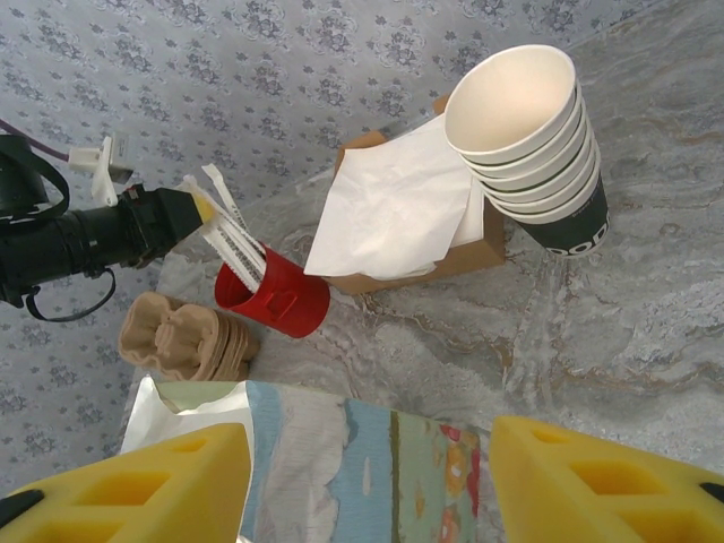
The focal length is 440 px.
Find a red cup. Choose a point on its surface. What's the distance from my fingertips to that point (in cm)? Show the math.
Where the fingertips would meet: pixel (368, 439), depth ≈ 9.3 cm
Red cup: pixel (290, 302), depth ≈ 53.9 cm
Forward = object depth − fingertip depth = 53.9 − 9.3 = 44.6 cm
Right of the fingertips ≈ -9.0 cm
Down from the fingertips ≈ 0.2 cm
Total distance = √(forward² + right² + down²) = √(44.6² + (-9.0)² + 0.2²) = 45.5 cm
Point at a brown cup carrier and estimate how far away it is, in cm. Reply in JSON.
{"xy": [189, 342], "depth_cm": 61.8}
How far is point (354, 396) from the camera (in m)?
0.506
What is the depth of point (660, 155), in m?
0.406
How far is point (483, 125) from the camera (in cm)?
33.4
